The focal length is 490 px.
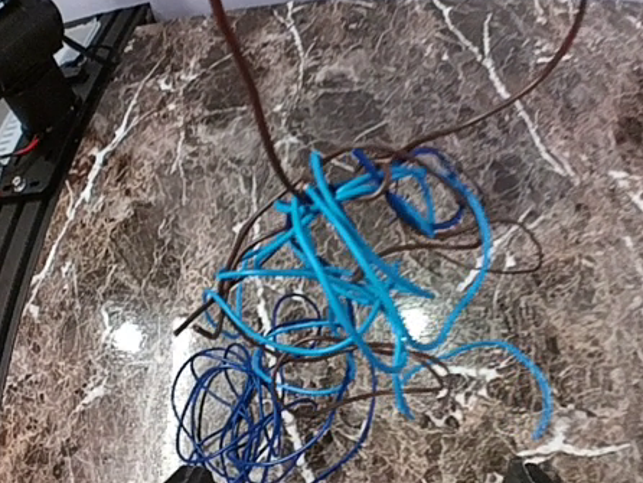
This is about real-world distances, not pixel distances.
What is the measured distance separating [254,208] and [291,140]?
0.227 feet

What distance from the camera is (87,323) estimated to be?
12.59 inches

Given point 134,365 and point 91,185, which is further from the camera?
point 91,185

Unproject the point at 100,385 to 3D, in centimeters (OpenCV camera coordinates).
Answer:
(-14.6, 9.3, 29.3)

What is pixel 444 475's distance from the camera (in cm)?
24.1

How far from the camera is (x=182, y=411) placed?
279 millimetres

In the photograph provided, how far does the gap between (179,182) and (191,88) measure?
0.119m

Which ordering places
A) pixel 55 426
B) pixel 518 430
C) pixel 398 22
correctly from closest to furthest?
1. pixel 518 430
2. pixel 55 426
3. pixel 398 22

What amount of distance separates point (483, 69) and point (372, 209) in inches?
7.38

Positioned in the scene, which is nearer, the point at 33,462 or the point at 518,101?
the point at 33,462

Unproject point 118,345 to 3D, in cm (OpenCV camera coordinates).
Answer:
(-13.6, 6.9, 30.8)

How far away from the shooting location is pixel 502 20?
1.495 feet

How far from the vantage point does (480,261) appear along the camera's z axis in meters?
0.309

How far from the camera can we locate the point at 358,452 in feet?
0.837

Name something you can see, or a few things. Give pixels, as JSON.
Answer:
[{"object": "dark brown strand", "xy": [240, 54]}]

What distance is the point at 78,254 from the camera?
0.354 m

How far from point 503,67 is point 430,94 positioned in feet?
0.273

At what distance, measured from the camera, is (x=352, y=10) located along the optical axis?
48.8 cm
